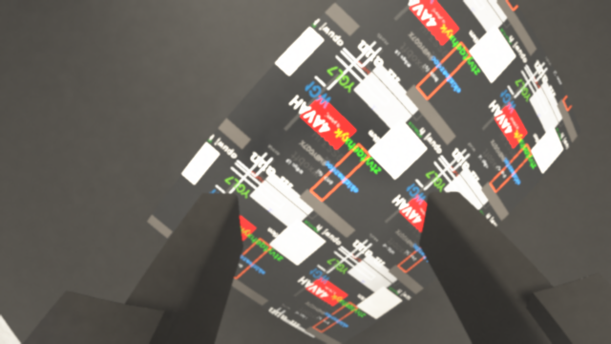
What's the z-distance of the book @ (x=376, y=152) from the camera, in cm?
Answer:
13.7cm.
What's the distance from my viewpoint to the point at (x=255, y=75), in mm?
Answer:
135mm.
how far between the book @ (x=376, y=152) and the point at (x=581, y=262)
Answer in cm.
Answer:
24.4cm.
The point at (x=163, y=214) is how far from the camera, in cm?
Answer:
14.8cm.
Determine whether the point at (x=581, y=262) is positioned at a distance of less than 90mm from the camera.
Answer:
No.
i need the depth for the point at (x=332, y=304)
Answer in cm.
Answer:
17.1cm.
